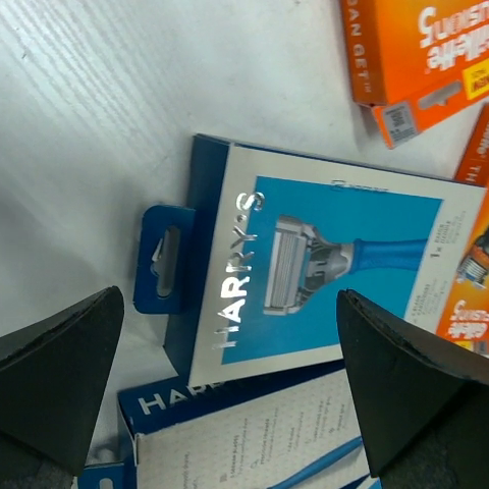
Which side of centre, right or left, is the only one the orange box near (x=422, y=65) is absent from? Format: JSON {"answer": "left"}
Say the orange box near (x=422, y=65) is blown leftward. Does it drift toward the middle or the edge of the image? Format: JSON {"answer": "the middle"}
